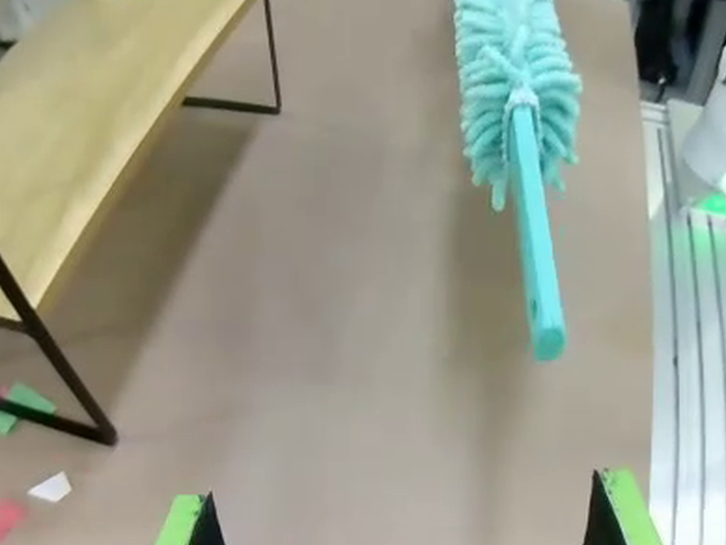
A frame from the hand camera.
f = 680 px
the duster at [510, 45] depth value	360 mm.
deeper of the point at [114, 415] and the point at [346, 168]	The point at [346, 168].
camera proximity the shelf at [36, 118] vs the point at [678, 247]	The shelf at [36, 118].
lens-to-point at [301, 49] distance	799 mm.
